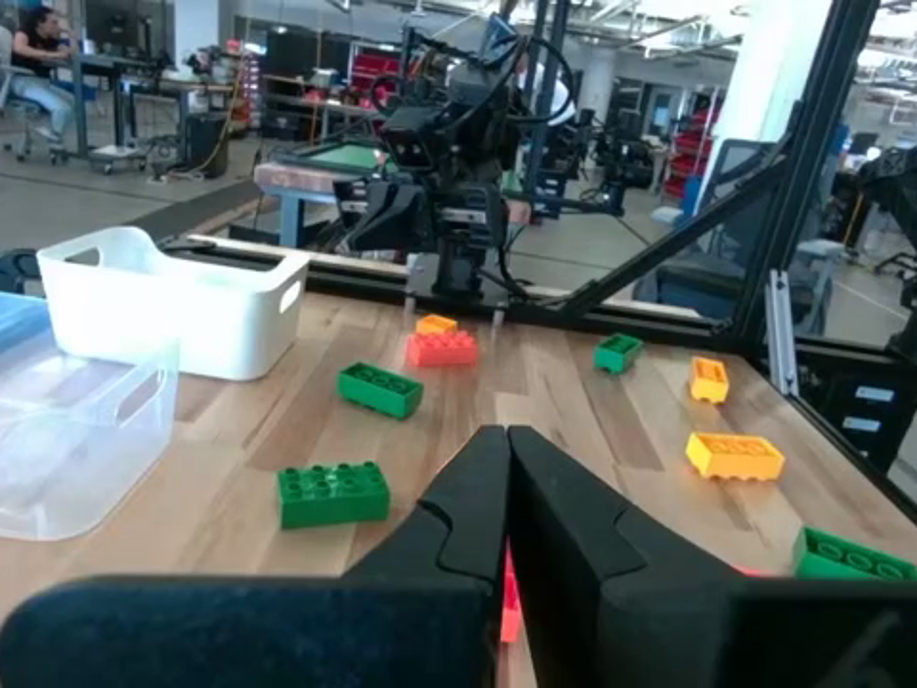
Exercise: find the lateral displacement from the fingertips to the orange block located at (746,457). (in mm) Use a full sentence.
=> With respect to the gripper tips, the lateral displacement of the orange block located at (746,457) is 208 mm right.
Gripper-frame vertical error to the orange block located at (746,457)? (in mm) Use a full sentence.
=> For the arm to point straight at the orange block located at (746,457), its up/down shift in the tool frame is 183 mm down.
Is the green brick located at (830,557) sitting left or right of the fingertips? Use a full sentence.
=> Relative to the gripper, the green brick located at (830,557) is on the right.
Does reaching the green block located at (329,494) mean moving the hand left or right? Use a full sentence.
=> Relative to my fingers, the green block located at (329,494) is on my left.
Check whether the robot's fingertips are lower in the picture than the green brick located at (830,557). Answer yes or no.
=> No.
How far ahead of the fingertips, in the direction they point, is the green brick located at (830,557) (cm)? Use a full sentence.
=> Measured along the approach axis, the fingertips are short of the green brick located at (830,557) by 21 cm.
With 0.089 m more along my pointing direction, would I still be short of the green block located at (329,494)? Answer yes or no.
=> yes
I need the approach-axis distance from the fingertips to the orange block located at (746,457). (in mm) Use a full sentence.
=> The orange block located at (746,457) lies ahead of the gripper tips, along the gripper axis, by 319 mm.
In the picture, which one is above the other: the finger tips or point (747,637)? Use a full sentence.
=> The finger tips appear above point (747,637) in the picture.
